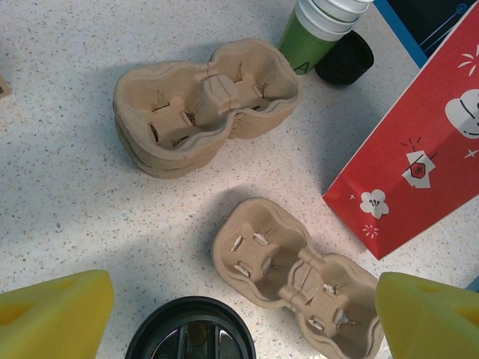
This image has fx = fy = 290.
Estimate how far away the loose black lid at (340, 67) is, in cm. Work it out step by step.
True size ≈ 9.7 cm
Edges: (326, 81), (366, 42)
Apparent size = √((366 - 326)² + (81 - 42)²) = 56 px
Distance from the camera = focal length × true size / apparent size = 290 × 9.7 / 56 = 50.2 cm
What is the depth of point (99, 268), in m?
0.292
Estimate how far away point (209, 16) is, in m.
0.473
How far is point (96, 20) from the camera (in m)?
0.401
